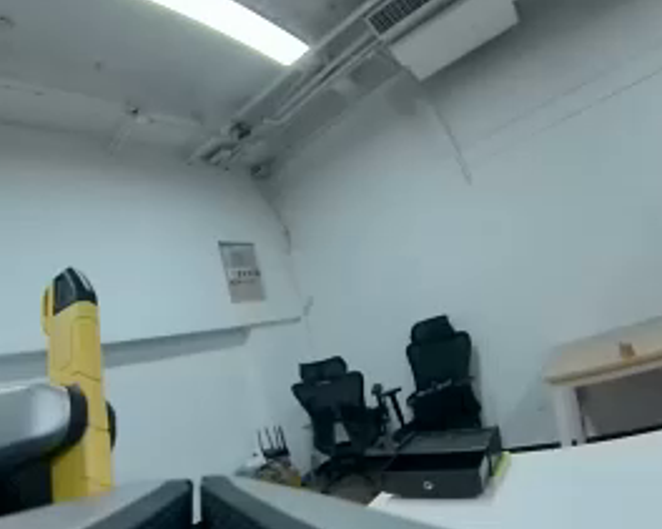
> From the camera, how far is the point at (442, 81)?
I'd estimate 290.6 centimetres.
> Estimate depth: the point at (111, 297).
206.4 centimetres.
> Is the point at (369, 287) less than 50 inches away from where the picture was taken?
No.
